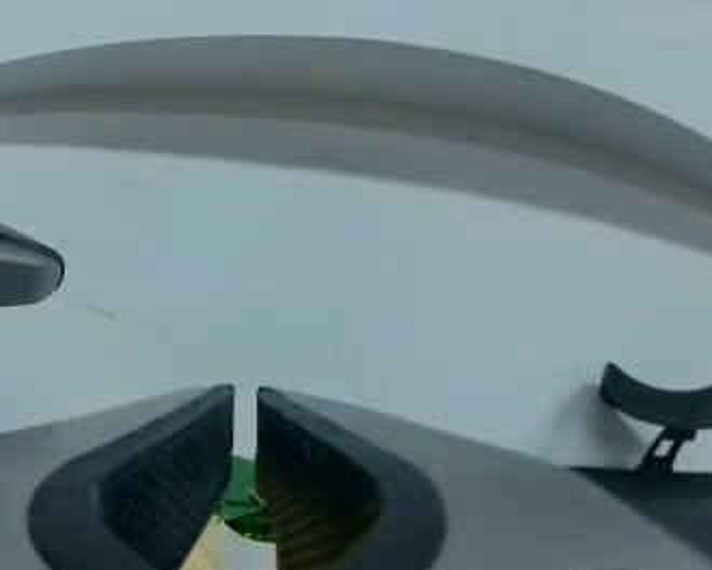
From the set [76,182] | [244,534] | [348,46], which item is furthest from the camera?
[76,182]

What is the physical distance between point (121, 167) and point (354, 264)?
0.477 m

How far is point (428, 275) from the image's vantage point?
0.545 m

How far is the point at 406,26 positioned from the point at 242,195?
37.0cm

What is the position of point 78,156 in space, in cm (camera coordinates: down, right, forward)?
(-25.7, -55.4, 46.6)

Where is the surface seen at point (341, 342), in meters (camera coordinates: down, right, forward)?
(0.090, -0.020, 0.526)

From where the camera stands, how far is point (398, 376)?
0.535 metres

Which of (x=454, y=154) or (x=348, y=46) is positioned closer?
(x=348, y=46)

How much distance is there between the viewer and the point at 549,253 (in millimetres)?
572

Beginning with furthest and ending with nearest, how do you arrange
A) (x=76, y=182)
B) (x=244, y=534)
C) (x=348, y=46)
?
(x=76, y=182), (x=348, y=46), (x=244, y=534)

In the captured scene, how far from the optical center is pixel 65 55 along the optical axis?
0.343 m

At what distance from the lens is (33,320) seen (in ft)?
1.475

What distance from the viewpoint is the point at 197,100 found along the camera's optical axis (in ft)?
1.645

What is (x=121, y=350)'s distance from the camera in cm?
47.6

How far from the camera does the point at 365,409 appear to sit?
52.8cm

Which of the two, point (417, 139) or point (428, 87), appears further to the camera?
point (417, 139)

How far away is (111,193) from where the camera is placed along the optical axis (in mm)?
477

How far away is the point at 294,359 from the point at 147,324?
0.262 meters

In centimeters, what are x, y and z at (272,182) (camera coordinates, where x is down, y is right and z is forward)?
(-17.3, -13.4, 51.7)

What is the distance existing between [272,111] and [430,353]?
1.616ft

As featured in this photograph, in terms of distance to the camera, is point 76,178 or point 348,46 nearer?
point 348,46

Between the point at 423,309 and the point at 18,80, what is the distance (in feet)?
3.266

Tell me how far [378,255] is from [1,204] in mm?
843
